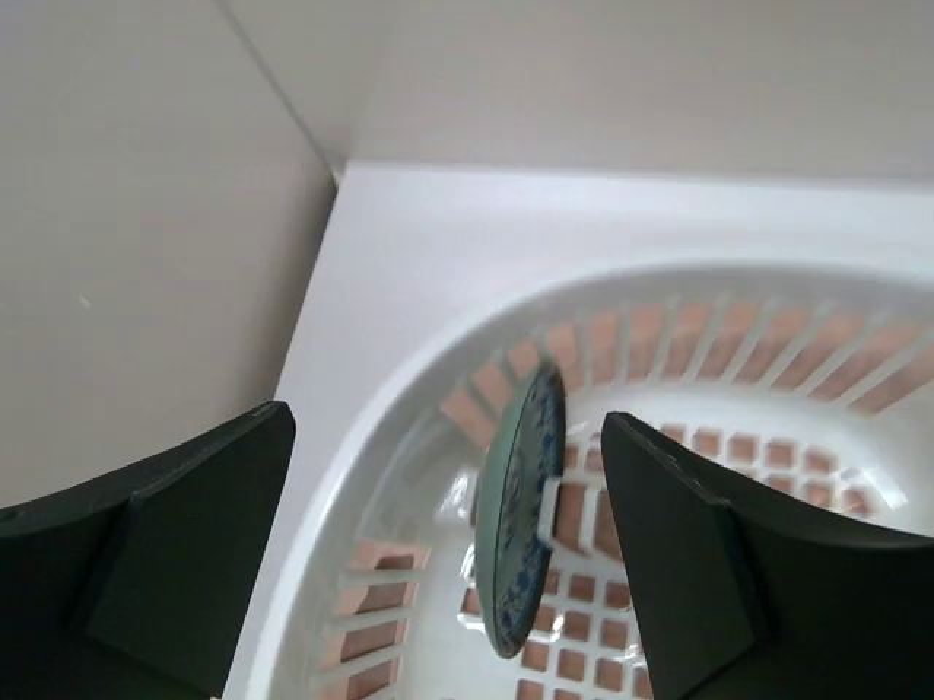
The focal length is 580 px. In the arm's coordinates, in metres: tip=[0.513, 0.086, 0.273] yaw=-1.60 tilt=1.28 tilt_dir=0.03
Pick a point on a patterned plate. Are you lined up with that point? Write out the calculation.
Patterned plate: at (504, 484)
Where the gripper would land if lowered straight down: (499, 483)
Gap right in the image ≈ 0.002 m
Gap up in the image ≈ 0.000 m
Image right, in the arm's axes = (cos(yaw), sin(yaw)) = (cos(-1.60), sin(-1.60)) = (-0.029, -1.000)
Image up, in the arm's axes = (-sin(yaw), cos(yaw)) = (1.000, -0.029)
Move = gap right × image right + gap up × image up = 0.002 × (-0.029, -1.000) + 0.000 × (1.000, -0.029) = (0.000, -0.002) m
Goal = tip + move = (0.513, 0.086) + (0.000, -0.002) = (0.513, 0.084) m
Length of the move = √(0.000² + (-0.002)²) = 0.002 m
Lined up (within 0.02 m)? 0.002 < 0.02, so yes
